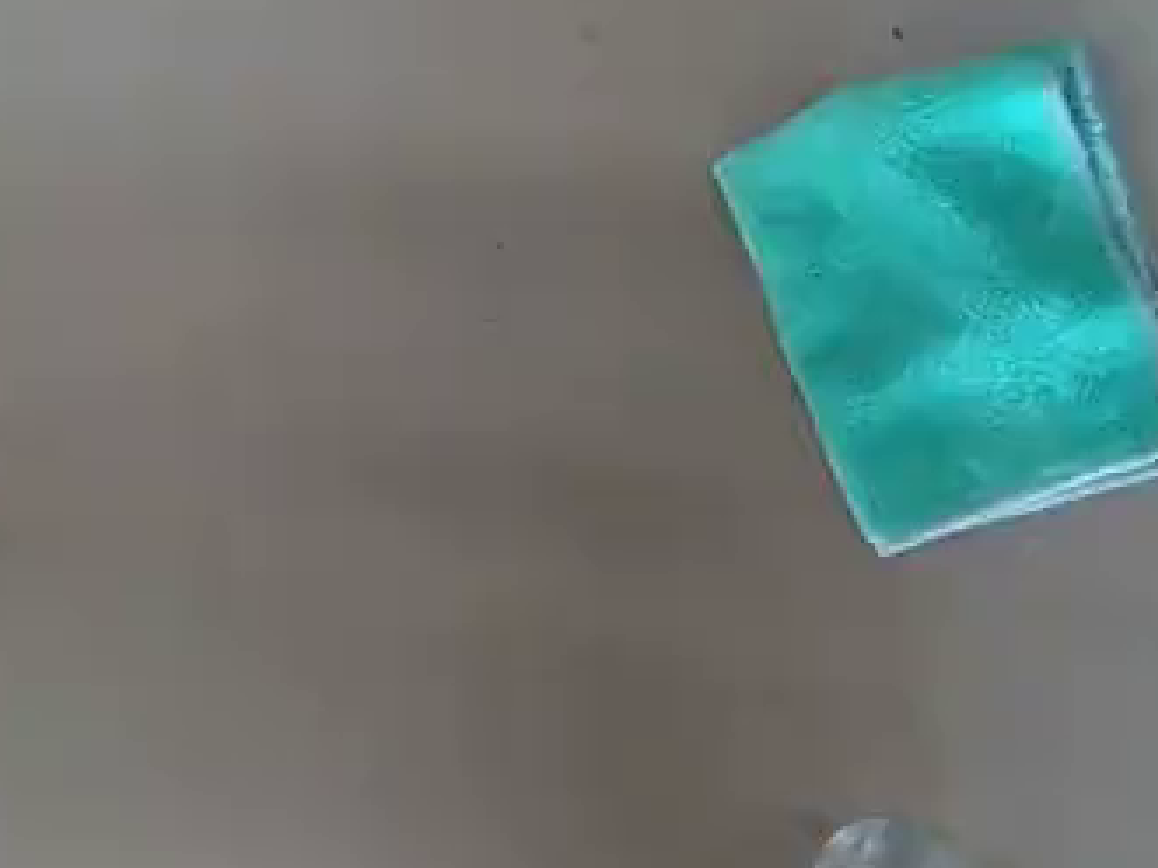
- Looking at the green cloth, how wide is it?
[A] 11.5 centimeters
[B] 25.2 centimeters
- [A] 11.5 centimeters
